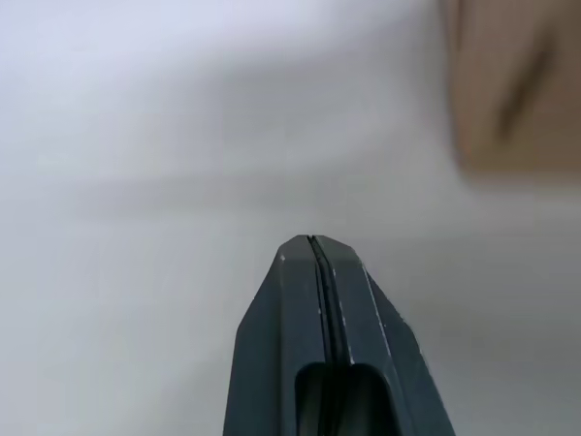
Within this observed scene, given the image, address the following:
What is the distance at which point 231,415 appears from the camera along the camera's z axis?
0.05 meters

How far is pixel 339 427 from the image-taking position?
0.06 meters

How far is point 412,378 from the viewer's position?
0.06 metres

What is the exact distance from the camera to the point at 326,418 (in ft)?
0.21

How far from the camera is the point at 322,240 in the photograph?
83mm

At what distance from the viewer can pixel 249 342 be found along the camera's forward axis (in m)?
0.06

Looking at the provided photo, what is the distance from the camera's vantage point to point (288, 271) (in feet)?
0.23

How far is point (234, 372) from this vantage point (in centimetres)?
5.9

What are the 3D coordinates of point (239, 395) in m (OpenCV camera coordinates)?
(-0.008, 0.026, 0.056)

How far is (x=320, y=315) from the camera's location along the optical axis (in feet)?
0.21
